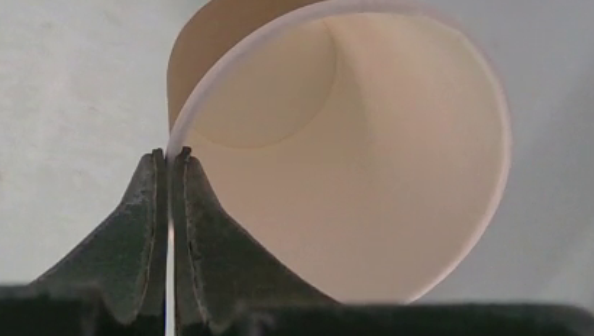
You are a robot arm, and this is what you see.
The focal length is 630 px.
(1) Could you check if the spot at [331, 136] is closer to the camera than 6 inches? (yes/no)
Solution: No
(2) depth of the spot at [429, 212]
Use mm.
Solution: Around 183 millimetres
